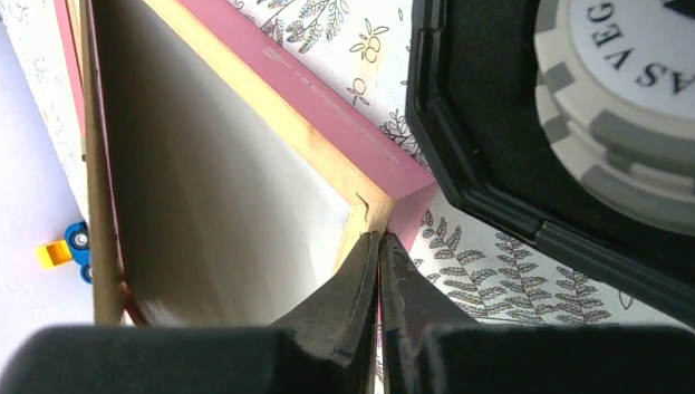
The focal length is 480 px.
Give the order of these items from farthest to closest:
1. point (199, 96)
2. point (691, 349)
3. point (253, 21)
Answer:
point (199, 96)
point (253, 21)
point (691, 349)

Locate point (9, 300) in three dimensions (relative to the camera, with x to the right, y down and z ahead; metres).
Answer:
(-0.461, 0.141, 0.694)

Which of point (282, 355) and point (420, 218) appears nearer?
point (282, 355)

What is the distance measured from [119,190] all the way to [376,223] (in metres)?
0.327

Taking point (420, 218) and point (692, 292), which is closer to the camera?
point (692, 292)

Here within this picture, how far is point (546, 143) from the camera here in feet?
0.199

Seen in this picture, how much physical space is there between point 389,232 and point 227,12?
118 millimetres

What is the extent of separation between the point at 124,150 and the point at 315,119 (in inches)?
9.90

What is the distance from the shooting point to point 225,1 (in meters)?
0.204

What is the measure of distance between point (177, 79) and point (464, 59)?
20.6 cm

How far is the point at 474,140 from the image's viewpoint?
7.0 centimetres

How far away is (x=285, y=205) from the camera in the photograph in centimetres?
20.9

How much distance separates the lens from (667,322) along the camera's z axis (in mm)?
107

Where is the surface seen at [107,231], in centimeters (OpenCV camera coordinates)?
(-20.5, 2.9, 43.0)

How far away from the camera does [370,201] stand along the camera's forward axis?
13.6 centimetres

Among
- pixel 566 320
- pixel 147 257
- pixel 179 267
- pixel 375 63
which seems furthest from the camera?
pixel 147 257

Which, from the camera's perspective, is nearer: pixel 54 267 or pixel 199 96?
pixel 199 96

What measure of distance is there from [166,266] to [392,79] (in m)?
0.301

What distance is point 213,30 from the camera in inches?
7.25

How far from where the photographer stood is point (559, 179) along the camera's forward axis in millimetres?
61

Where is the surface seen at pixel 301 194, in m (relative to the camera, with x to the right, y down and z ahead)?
(-0.018, -0.001, 0.194)

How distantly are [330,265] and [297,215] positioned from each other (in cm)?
2.5

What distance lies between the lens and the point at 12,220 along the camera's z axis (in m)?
0.699
